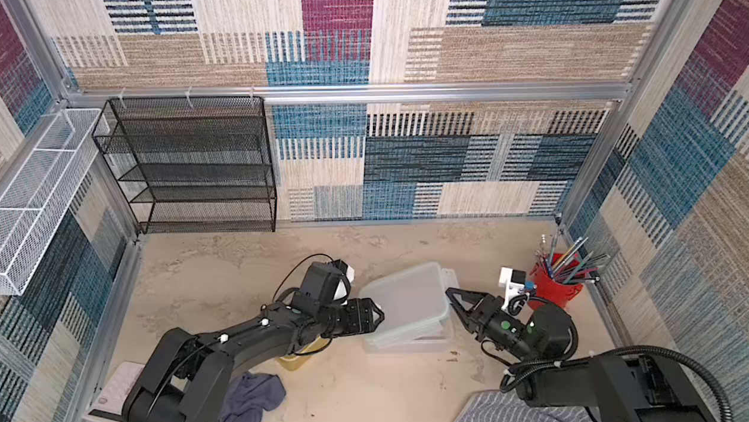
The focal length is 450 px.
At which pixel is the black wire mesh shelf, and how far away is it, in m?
(180, 162), 1.111 m
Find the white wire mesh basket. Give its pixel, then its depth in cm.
(7, 244), 73.4 cm
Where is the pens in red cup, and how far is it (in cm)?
(568, 265), 100.1 cm
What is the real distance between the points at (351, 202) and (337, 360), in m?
0.453
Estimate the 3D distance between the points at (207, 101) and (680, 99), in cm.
92.0
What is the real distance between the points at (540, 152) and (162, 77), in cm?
89.0
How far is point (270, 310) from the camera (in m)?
0.708
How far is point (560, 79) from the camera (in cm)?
96.1
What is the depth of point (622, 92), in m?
0.964
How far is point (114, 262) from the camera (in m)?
1.191
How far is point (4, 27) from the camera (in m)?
0.798
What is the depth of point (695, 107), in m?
0.813
